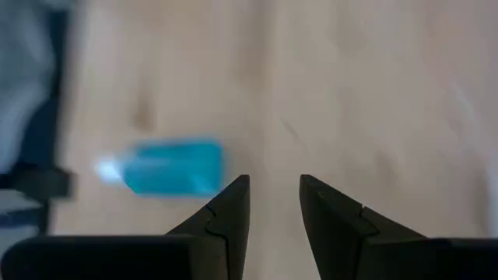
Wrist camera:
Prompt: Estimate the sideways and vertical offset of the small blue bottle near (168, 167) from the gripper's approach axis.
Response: Left by 2.6 in, then down by 0.8 in

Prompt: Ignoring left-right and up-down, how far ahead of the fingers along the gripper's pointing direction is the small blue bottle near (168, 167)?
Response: 2.3 in

